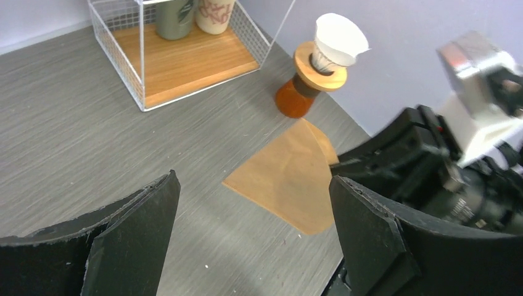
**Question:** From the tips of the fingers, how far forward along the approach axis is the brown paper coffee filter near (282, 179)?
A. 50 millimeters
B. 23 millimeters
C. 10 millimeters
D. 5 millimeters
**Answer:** A

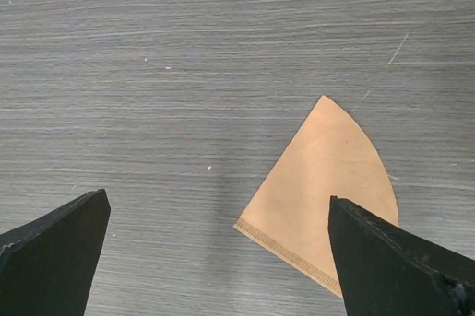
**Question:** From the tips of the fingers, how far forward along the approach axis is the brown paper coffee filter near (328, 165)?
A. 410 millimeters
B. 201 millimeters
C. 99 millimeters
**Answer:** C

